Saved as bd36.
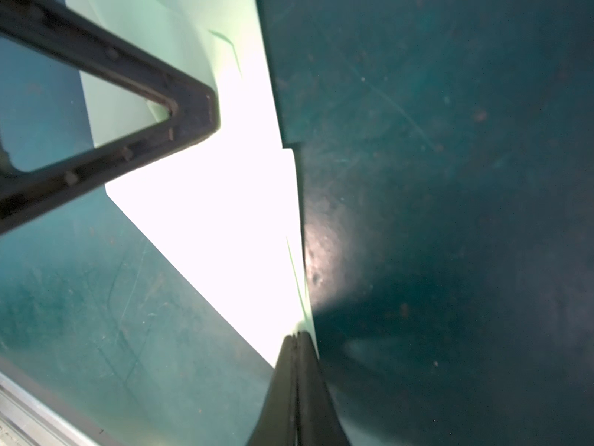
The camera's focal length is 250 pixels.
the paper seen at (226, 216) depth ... 4 inches
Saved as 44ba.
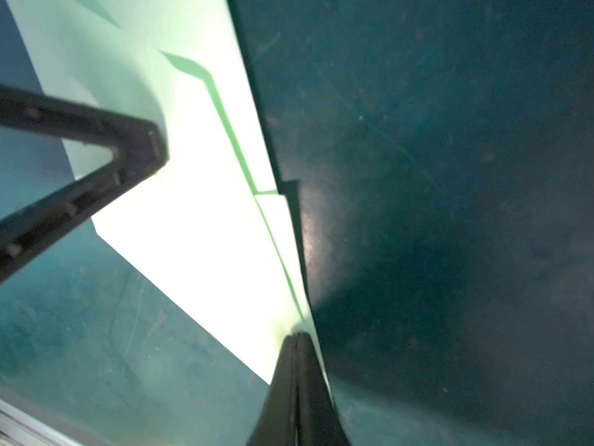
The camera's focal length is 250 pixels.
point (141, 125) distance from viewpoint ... 3 inches
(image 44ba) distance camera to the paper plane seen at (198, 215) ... 4 inches
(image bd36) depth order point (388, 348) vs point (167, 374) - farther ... point (167, 374)
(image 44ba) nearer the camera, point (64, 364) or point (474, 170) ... point (474, 170)
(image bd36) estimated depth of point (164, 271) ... 5 inches
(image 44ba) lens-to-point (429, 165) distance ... 3 inches
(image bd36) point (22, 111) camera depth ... 5 inches
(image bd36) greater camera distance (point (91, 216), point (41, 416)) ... point (41, 416)
